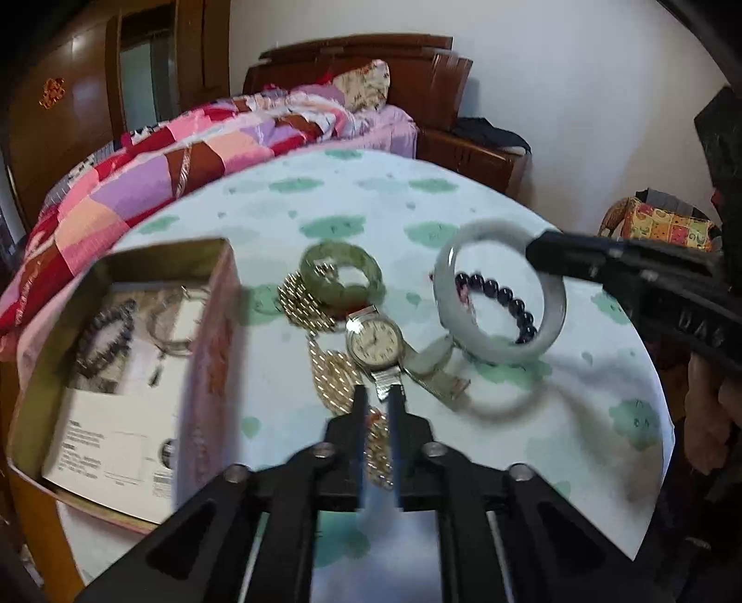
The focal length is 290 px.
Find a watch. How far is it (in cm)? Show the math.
Position in the image: (374, 340)
Edge pixels: (357, 364), (401, 334)
Size in the image = sqrt((401 - 357)^2 + (364 - 334)^2) = 53 px
Actual size ≈ 3.2 cm
Distance from the camera = focal length * actual size / size in the image = 290 * 3.2 / 53 = 17.5 cm
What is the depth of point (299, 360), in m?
0.173
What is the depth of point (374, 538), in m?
0.104
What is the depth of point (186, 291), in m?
0.200
